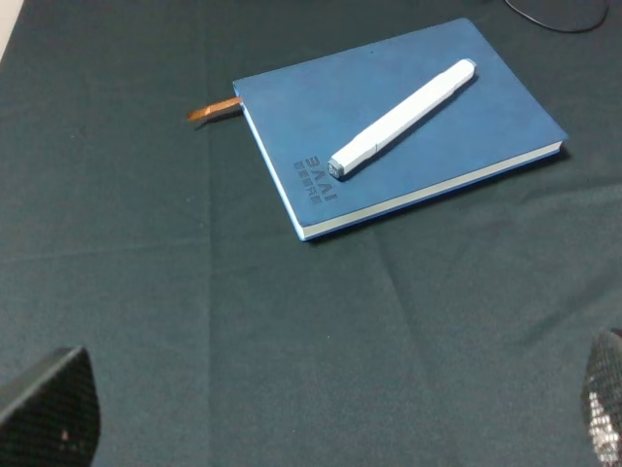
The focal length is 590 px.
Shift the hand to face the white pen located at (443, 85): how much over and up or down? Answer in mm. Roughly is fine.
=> Right by 93 mm, then up by 7 mm
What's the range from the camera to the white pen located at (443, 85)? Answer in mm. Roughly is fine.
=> 441 mm
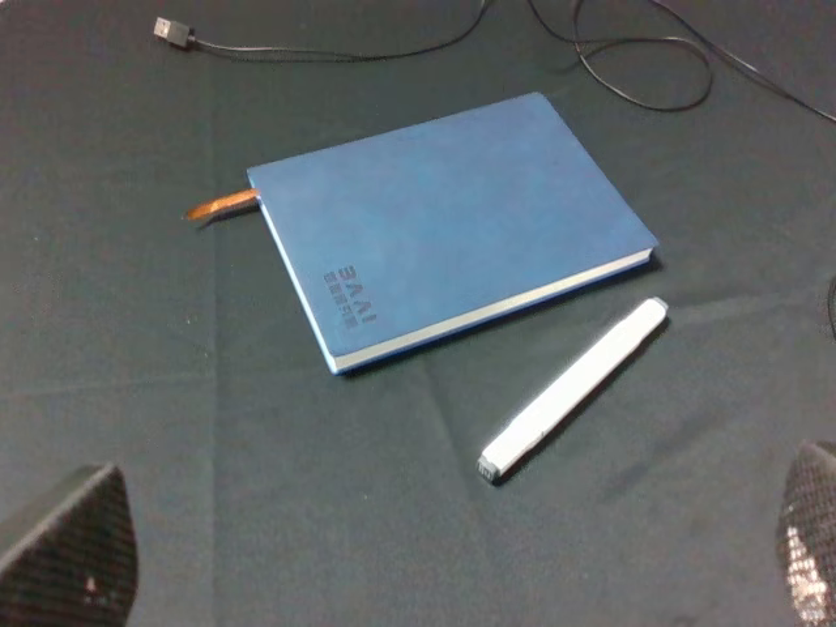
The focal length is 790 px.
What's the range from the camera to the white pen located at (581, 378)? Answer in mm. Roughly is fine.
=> 429 mm
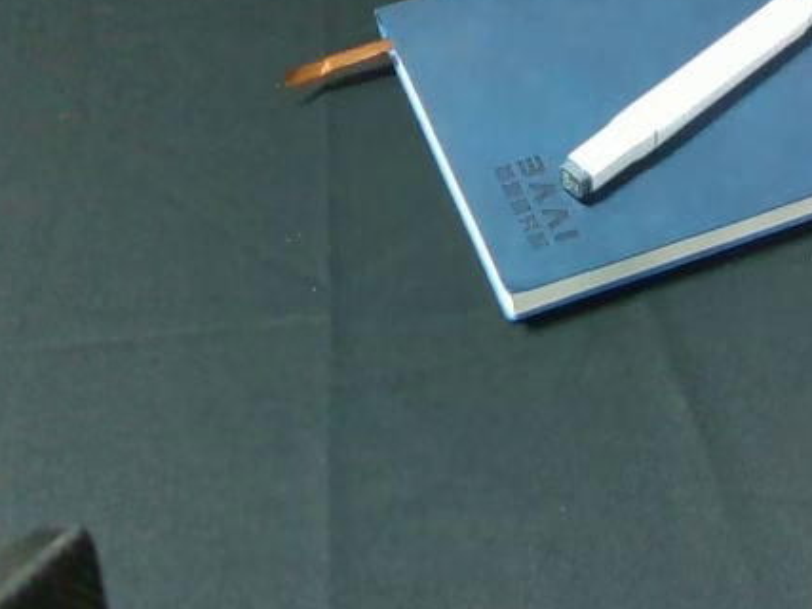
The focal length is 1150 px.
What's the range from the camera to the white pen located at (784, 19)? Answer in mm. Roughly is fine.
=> 440 mm
